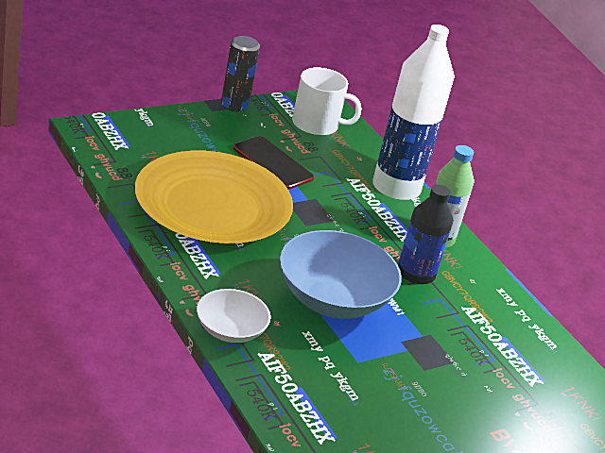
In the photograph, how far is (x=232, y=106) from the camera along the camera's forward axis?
2.325 m

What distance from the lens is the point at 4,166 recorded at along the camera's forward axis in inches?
143.59

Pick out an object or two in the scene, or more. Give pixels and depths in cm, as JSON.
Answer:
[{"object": "bottle", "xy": [426, 237], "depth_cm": 195.7}, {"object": "can", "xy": [240, 73], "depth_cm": 228.4}]

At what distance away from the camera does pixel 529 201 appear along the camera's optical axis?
401.8 cm

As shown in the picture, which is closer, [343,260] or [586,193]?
[343,260]

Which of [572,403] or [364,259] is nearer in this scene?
[572,403]

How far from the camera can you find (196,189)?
82.79 inches

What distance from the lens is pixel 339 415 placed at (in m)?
1.733

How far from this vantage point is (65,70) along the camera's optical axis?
4.148 metres

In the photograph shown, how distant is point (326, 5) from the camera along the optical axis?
490.6 cm

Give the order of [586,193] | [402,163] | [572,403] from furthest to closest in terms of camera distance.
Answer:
[586,193], [402,163], [572,403]

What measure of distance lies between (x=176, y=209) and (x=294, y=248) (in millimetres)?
226

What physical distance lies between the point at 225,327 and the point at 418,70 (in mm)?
553

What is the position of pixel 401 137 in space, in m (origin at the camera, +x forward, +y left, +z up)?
(2.132, -0.166, 0.151)

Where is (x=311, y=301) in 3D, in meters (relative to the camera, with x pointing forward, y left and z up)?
(1.844, -0.013, -0.110)

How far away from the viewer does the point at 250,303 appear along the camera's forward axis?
1860 mm

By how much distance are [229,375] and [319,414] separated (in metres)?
0.139

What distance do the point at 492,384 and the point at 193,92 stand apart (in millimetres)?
2513
